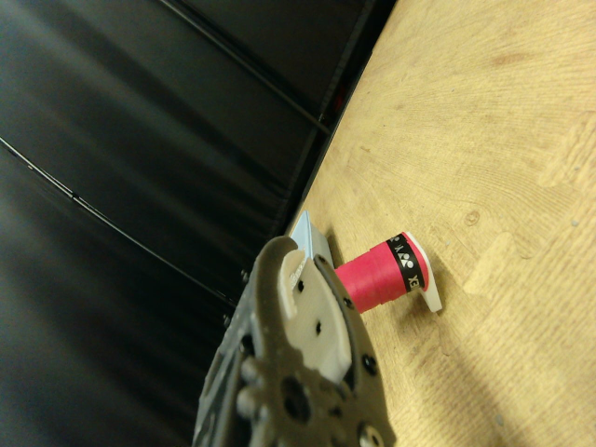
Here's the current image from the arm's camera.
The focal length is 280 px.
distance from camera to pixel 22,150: 71 cm
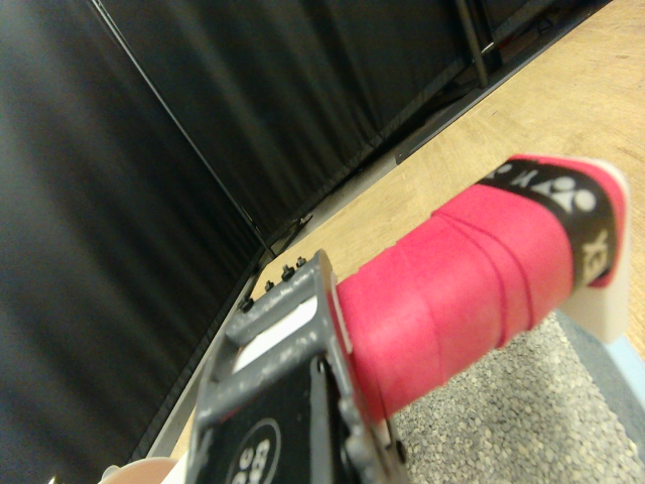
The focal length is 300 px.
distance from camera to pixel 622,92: 29 cm
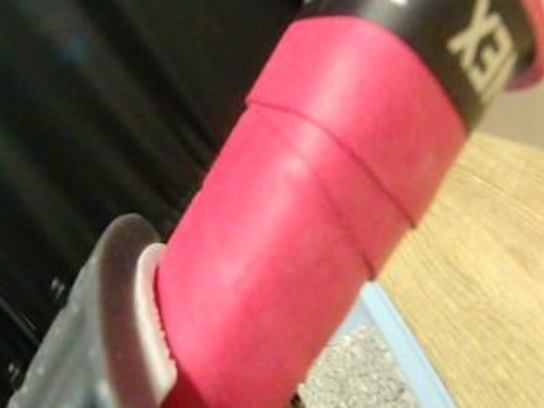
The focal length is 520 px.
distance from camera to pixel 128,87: 63 cm
